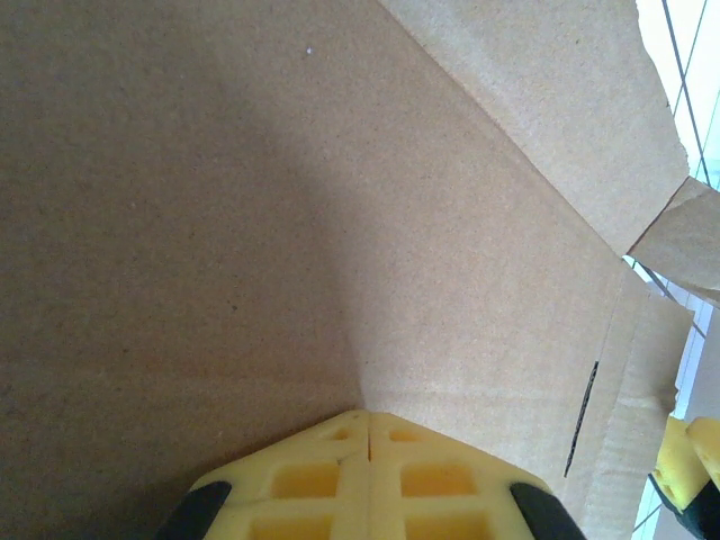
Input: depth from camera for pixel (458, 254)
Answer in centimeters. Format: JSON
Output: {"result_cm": 11.4}
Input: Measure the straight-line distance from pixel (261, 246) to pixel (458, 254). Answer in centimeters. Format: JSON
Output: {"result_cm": 5.9}
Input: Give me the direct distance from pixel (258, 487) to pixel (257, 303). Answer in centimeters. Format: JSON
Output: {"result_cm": 2.8}
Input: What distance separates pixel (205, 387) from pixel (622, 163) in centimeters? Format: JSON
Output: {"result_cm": 16.7}
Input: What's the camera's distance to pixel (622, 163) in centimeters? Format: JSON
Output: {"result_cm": 16.6}
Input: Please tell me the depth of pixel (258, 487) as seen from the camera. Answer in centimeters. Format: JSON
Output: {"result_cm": 6.4}
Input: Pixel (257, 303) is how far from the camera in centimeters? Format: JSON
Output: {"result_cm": 7.3}
